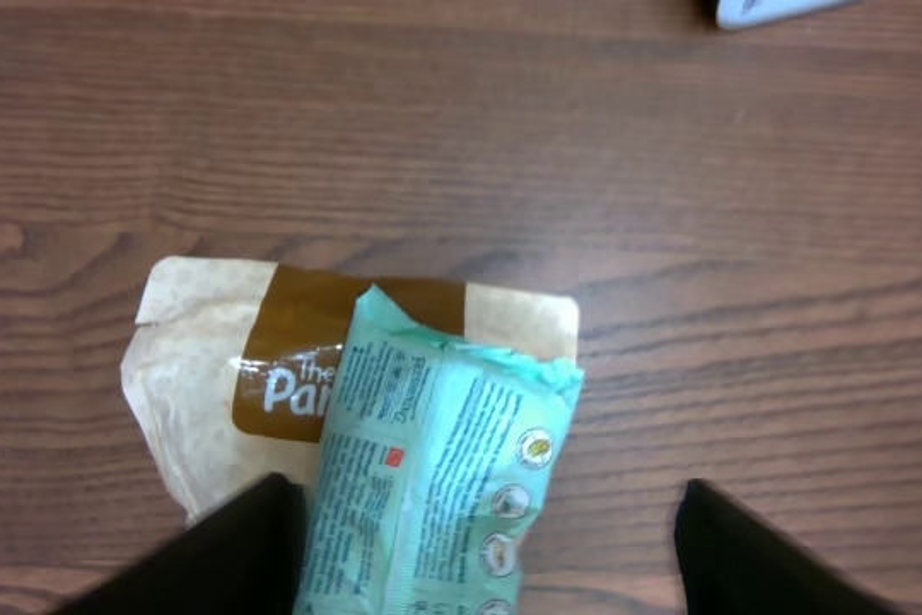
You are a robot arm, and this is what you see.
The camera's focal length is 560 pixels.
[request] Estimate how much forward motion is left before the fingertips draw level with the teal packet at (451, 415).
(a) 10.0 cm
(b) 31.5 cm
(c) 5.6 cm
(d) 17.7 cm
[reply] c
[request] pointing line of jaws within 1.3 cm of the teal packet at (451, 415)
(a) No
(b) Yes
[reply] a
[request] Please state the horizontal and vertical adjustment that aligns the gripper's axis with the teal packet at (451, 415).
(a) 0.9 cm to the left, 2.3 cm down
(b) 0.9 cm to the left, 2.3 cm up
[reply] a
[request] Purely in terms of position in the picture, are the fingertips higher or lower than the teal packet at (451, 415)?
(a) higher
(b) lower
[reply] b
